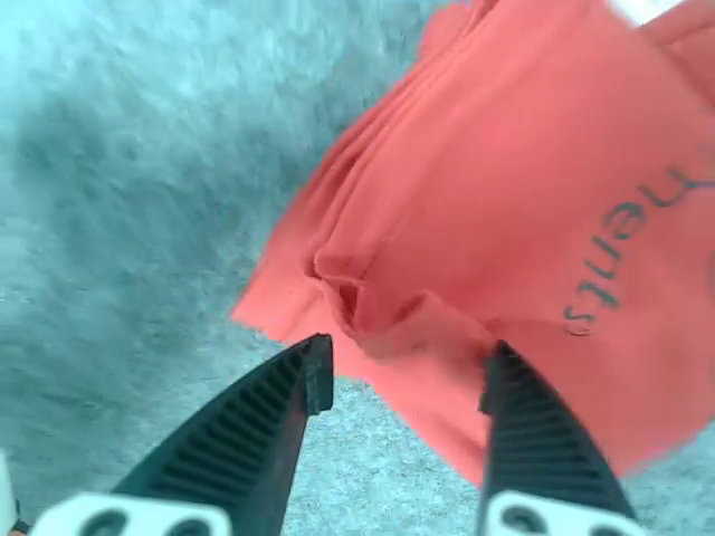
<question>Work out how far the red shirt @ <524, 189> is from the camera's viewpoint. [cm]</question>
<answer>15.7 cm</answer>
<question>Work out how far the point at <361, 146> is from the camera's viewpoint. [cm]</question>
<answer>15.1 cm</answer>
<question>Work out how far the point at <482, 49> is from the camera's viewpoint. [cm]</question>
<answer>14.0 cm</answer>
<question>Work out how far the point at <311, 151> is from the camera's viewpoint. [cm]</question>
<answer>15.6 cm</answer>
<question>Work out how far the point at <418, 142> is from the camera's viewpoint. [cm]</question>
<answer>15.0 cm</answer>
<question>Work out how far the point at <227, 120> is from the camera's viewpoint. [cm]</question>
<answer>15.2 cm</answer>
